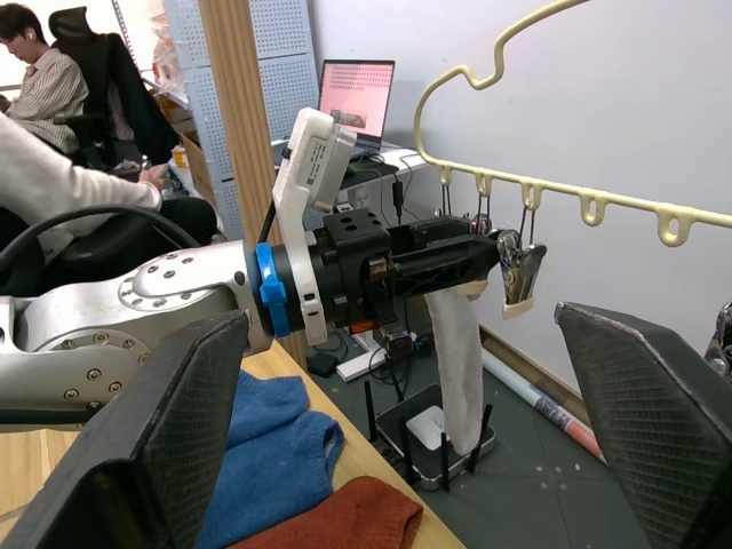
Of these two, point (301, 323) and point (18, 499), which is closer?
point (301, 323)

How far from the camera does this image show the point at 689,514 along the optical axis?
0.064 meters

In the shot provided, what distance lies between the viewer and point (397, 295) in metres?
0.246

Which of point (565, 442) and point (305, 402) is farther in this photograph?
point (565, 442)

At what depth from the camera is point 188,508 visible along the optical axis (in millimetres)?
70

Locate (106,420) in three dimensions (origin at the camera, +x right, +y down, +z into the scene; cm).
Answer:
(-3.7, 2.1, 6.3)

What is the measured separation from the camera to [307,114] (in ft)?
0.687

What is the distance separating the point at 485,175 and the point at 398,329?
0.103 m

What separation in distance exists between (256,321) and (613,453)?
0.179m

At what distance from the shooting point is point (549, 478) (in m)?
1.023

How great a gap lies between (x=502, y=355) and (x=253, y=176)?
40.59 inches

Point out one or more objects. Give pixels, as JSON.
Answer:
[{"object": "seated person", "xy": [47, 70]}, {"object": "light grey sock", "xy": [458, 355]}]

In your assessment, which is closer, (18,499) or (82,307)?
(82,307)

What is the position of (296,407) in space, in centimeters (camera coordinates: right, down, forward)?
(-6.6, 12.8, 42.4)

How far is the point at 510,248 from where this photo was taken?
0.242m

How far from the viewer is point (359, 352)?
4.455 feet

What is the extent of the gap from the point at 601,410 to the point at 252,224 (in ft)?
1.587

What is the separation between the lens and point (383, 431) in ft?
3.484
